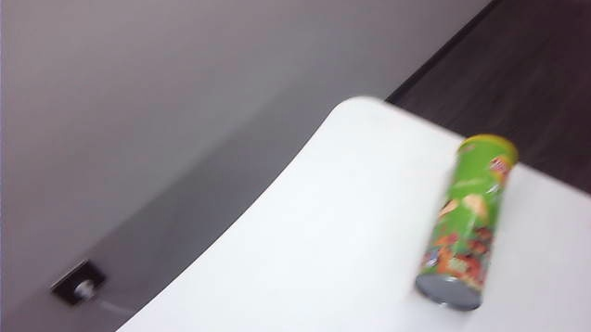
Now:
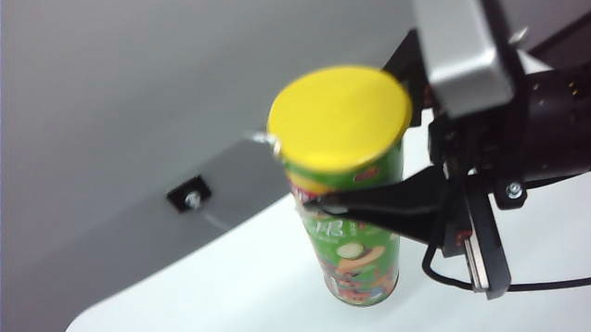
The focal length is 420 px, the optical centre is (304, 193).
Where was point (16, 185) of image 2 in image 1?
out of view
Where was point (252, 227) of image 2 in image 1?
[151, 312]
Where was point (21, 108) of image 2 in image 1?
out of view
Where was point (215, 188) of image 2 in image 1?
[109, 273]
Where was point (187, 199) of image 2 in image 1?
[78, 290]
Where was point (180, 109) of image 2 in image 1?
[56, 195]
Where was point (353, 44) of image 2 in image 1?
[234, 107]
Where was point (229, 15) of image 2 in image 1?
[100, 93]
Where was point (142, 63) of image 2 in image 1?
[5, 153]
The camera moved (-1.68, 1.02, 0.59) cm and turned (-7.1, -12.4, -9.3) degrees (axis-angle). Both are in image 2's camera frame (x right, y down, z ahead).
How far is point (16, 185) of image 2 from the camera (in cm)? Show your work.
Same point in image 1: out of view, so can't triangulate
Estimated depth ≈ 72.1 cm
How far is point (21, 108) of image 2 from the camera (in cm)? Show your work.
Same point in image 1: out of view, so can't triangulate
Estimated depth ≈ 63.8 cm
